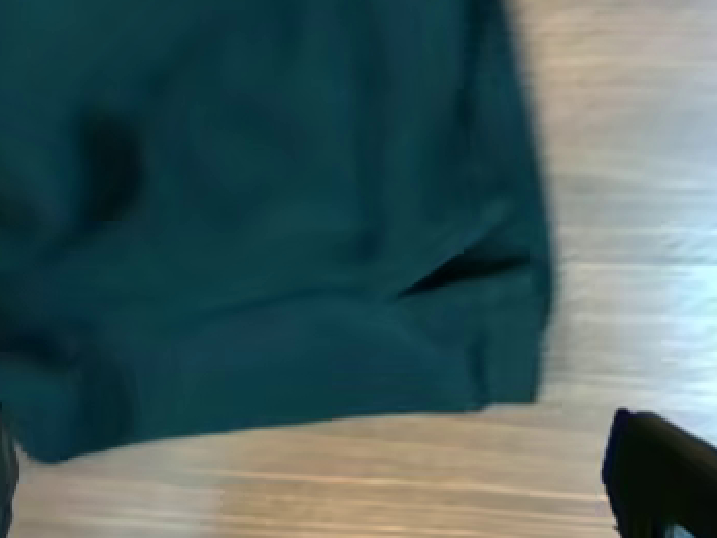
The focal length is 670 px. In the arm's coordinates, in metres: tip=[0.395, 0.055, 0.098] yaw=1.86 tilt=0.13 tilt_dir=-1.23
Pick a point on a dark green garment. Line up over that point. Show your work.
Dark green garment: at (106, 174)
Going straight down, the gripper lands at: (374, 157)
Offset right in the picture ≈ -0.085 m
Offset up in the picture ≈ -0.011 m
Picture right, in the arm's axes = (cos(yaw), sin(yaw)) = (cos(1.86), sin(1.86)) = (-0.285, 0.958)
Picture up, in the arm's axes = (-sin(yaw), cos(yaw)) = (-0.958, -0.285)
Move = offset right * picture right + offset up * picture up = -0.085 * (-0.285, 0.958) + (-0.011) * (-0.958, -0.285) = (0.035, -0.078) m
Target = tip + move = (0.395, 0.055) + (0.035, -0.078) = (0.430, -0.023) m
Distance to move = sqrt(0.035^2 + (-0.078)^2) = 0.085 m
Lined up to begin with (within 0.02 m)? 0.085 >= 0.02, so no
